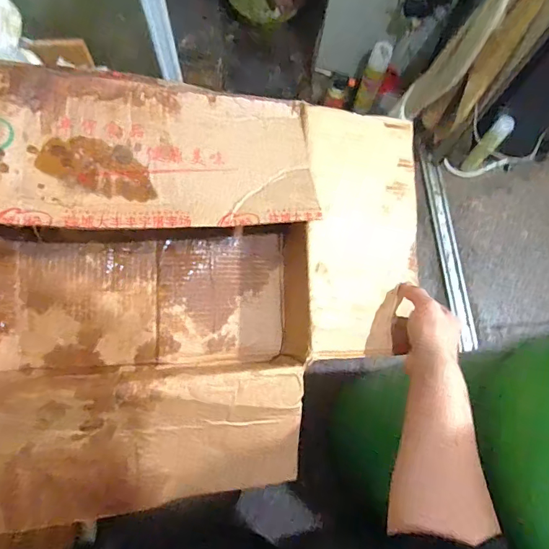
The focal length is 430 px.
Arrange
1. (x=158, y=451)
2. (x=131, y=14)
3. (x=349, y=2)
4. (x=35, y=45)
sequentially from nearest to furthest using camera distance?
(x=158, y=451) < (x=35, y=45) < (x=349, y=2) < (x=131, y=14)

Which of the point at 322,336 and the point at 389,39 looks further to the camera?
the point at 389,39

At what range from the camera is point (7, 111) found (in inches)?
15.74

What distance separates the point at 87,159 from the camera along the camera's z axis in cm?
42.0

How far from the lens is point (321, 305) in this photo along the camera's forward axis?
1.645 ft

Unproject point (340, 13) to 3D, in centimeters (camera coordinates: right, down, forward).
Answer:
(19.5, -77.3, 127.0)

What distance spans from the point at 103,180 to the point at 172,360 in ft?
0.759

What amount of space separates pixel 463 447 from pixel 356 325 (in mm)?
172

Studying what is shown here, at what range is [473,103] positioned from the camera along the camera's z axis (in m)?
1.291

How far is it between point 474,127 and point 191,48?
988mm

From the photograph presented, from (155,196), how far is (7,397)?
9.42 inches

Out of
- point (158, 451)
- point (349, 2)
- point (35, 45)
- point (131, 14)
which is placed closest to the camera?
point (158, 451)

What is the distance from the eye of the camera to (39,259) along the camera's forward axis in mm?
501

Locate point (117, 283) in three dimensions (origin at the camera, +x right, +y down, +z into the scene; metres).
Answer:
(-0.193, 0.011, 0.527)

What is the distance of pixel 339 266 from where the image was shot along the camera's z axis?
516 mm

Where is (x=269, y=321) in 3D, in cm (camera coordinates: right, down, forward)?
(-0.6, 6.3, 57.0)

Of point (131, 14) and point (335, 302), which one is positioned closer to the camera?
point (335, 302)

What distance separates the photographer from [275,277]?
577mm

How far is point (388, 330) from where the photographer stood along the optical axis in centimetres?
53.0

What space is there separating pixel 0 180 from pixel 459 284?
1.436 meters

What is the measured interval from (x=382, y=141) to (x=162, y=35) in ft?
2.729

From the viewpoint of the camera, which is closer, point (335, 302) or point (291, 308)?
point (335, 302)

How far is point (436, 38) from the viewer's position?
4.622 feet
